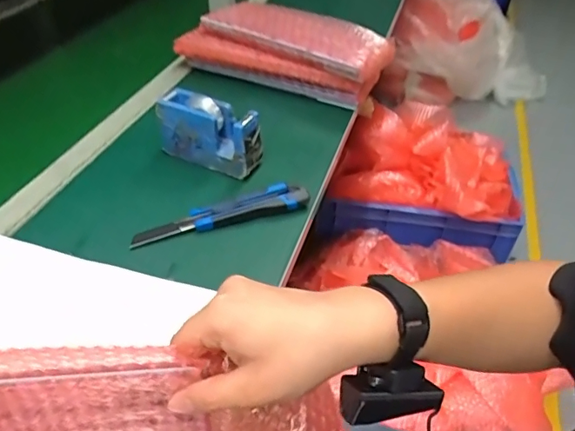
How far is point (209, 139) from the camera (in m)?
0.622
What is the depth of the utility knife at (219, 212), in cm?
58.3
